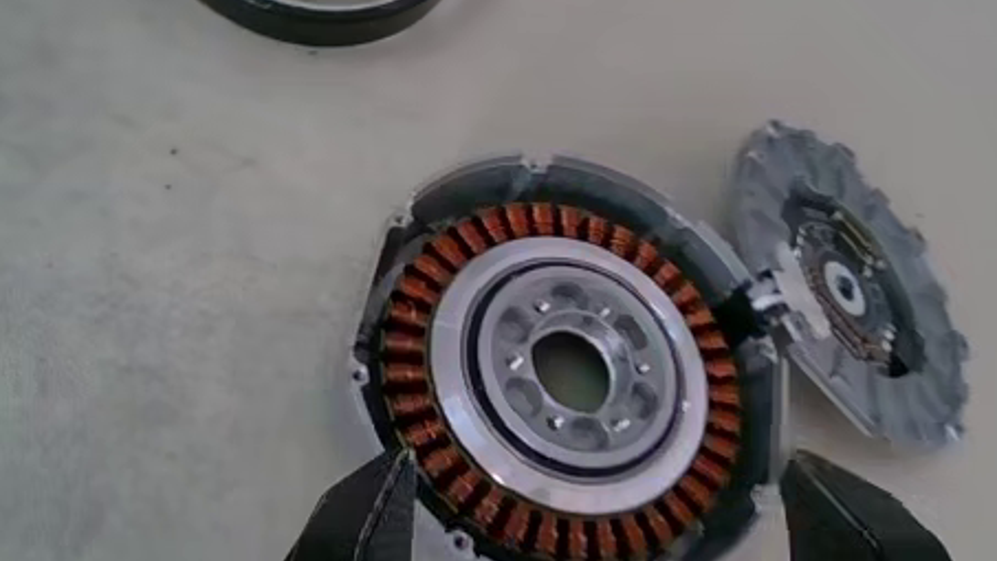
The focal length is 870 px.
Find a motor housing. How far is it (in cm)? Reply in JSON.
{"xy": [566, 377], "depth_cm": 18.3}
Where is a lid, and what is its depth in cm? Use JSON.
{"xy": [850, 306], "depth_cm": 21.8}
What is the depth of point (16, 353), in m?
0.159
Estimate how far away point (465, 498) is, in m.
0.158
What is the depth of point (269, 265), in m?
0.184
